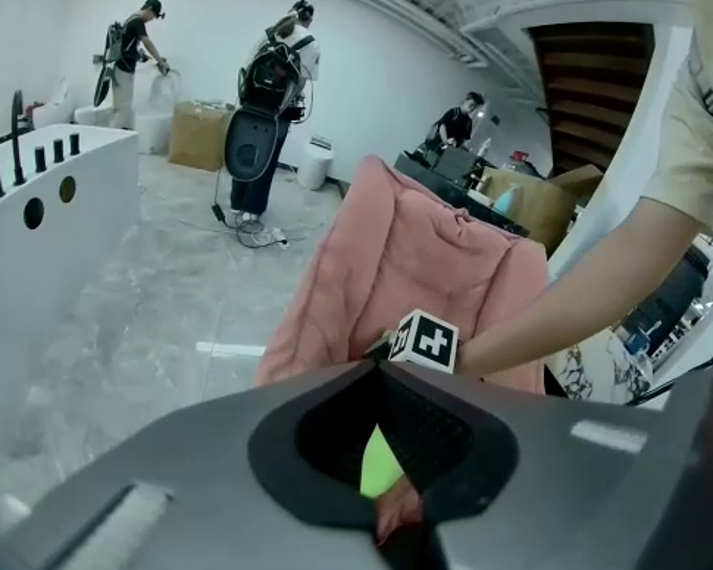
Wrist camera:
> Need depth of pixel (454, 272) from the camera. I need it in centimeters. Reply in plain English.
56.4 cm from the camera.
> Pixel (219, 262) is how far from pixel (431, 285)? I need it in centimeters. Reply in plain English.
Roughly 118.8 cm in a straight line.
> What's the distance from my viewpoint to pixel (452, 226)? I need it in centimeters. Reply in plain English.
I'd say 53.1 cm.
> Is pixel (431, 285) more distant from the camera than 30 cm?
yes
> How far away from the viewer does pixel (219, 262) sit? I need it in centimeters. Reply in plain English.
119.9 cm from the camera.
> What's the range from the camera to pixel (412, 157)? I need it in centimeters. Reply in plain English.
144.3 cm, roughly.
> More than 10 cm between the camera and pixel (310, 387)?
no
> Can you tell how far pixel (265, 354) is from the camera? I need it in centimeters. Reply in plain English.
It's about 32.9 cm away.
